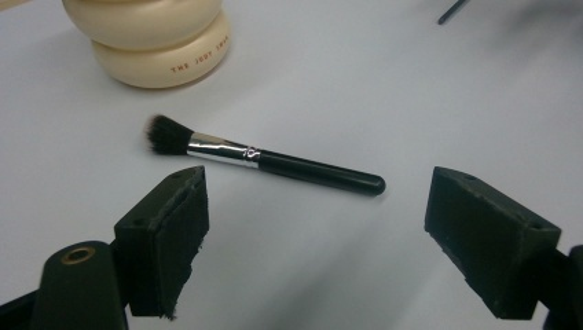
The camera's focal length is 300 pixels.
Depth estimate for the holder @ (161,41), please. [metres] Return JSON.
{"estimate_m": 0.188}
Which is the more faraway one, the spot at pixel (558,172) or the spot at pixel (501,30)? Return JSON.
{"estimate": "spot at pixel (501,30)"}
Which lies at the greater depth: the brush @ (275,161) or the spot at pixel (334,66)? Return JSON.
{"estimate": "spot at pixel (334,66)"}
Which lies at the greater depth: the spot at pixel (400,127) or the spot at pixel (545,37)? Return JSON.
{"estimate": "spot at pixel (545,37)"}
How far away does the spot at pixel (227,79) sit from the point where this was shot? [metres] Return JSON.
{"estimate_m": 0.229}
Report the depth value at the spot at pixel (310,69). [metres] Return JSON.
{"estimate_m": 0.236}
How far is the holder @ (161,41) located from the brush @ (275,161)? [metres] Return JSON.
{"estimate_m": 0.106}
